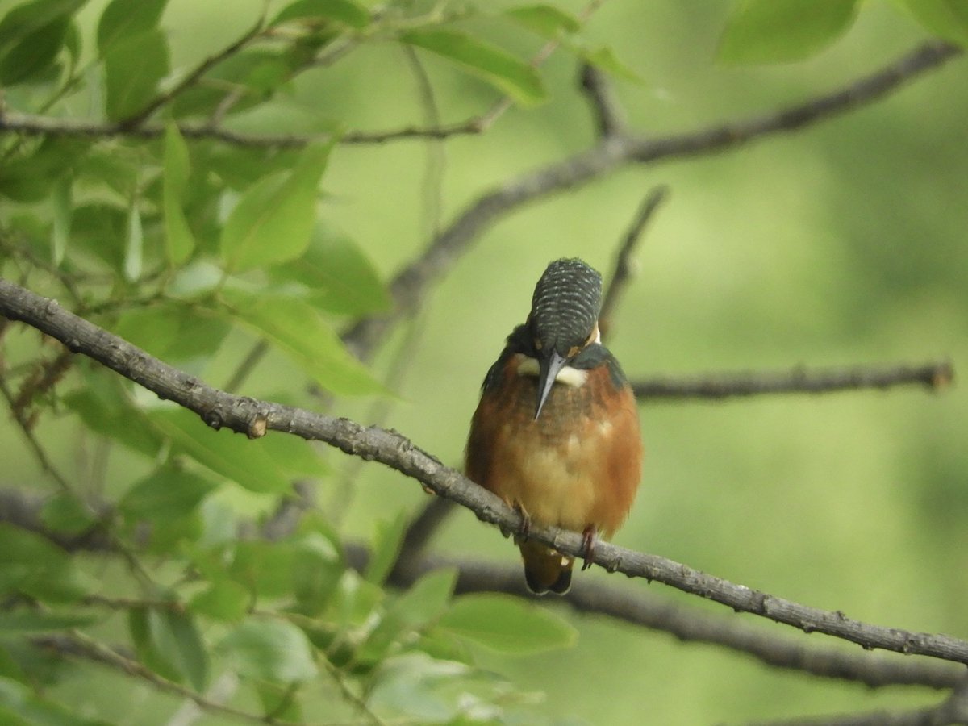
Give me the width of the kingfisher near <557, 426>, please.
about 2.5 inches
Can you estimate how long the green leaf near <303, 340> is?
about 2.5 inches
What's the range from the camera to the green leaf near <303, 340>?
about 22.8 inches
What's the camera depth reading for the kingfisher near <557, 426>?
about 26.3 inches
